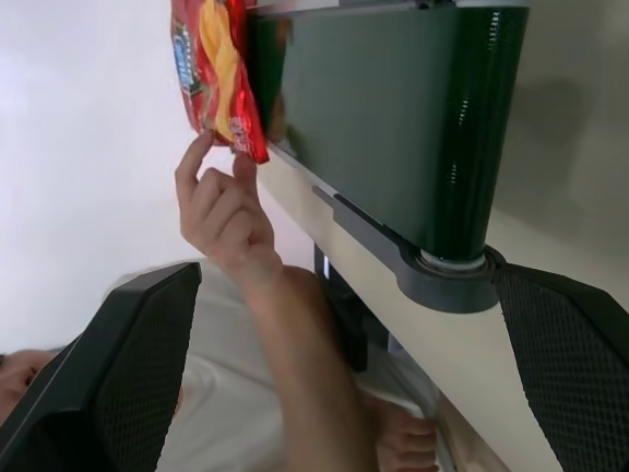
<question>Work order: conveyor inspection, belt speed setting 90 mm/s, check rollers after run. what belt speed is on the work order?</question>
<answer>The work order lists a belt speed of 90 mm/s.</answer>
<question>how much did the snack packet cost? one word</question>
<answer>Unknown</answer>
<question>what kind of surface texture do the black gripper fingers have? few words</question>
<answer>fine ridged grid texture</answer>
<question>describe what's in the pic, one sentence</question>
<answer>A person in a white top holds up a red snack packet next to a dark green conveyor belt, with black gripper fingers at the edges of the view.</answer>
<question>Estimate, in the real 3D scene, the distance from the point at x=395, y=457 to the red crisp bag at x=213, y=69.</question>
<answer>45.4 centimeters</answer>
